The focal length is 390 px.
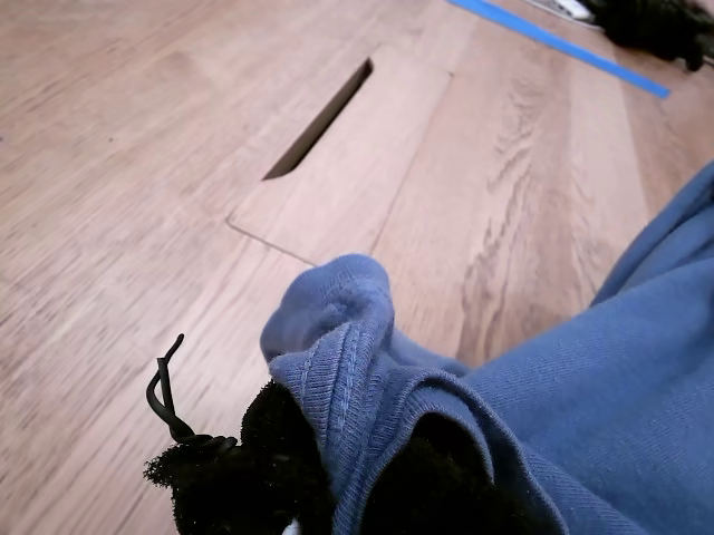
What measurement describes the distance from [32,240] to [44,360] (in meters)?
0.06

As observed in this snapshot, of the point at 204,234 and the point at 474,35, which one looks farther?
the point at 474,35

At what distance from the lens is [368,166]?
268 mm

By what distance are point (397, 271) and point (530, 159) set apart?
0.18 m

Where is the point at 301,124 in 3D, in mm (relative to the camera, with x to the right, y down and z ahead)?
(-41, -101, 277)

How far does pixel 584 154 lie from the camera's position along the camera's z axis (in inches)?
13.65

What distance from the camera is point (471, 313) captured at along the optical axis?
21.6 cm

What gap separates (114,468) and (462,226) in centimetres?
21.8

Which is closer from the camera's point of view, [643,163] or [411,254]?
[411,254]

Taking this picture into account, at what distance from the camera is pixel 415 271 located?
8.81 inches

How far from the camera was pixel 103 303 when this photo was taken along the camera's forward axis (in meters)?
0.17

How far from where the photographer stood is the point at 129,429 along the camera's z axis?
145 millimetres

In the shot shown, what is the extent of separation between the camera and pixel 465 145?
1.021 feet

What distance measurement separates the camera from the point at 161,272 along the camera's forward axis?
184 mm

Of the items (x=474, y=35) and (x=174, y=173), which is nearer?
(x=174, y=173)

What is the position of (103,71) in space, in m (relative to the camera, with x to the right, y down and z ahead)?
(-0.171, -0.130, 0.257)

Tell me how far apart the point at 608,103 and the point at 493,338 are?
36.7 centimetres

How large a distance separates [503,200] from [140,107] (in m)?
0.25

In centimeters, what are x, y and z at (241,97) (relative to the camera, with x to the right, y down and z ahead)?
(-8.4, -12.1, 27.7)

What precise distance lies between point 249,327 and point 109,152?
135 millimetres

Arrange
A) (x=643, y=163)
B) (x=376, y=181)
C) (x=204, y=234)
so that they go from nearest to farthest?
1. (x=204, y=234)
2. (x=376, y=181)
3. (x=643, y=163)

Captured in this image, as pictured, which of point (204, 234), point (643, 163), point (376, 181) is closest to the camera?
point (204, 234)

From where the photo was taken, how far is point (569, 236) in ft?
0.90
